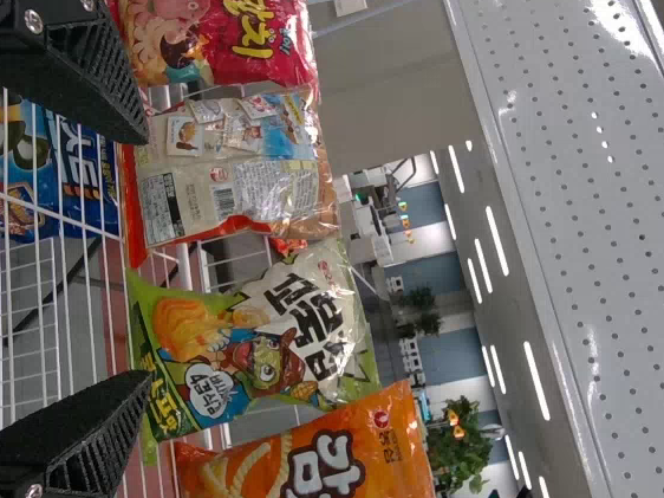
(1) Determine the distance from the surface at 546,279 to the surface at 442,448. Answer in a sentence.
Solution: The distance of the surface at 546,279 from the surface at 442,448 is about 737.2 centimeters.
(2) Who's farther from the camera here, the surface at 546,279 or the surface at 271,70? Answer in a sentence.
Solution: Between the surface at 271,70 and the surface at 546,279, the one that lies farther from the camera is the surface at 271,70.
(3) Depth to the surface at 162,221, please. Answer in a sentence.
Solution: Judging by eye, the surface at 162,221 is 40.1 centimeters from the camera.
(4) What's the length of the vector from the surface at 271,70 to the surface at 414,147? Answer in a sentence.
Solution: A string stretched from the surface at 271,70 to the surface at 414,147 would measure 181.6 centimeters.
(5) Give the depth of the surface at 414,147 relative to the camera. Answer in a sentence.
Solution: The surface at 414,147 lies at roughly 222.5 centimeters from the camera.
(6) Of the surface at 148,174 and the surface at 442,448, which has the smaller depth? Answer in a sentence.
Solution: Checking the surface at 148,174 against the surface at 442,448, the one with less depth is the surface at 148,174.
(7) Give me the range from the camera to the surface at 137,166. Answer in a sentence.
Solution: The range from the camera to the surface at 137,166 is 41.4 centimeters.
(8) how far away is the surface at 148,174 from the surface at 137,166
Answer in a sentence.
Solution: A straight line from the surface at 137,166 to the surface at 148,174 would be 1.5 centimeters long.
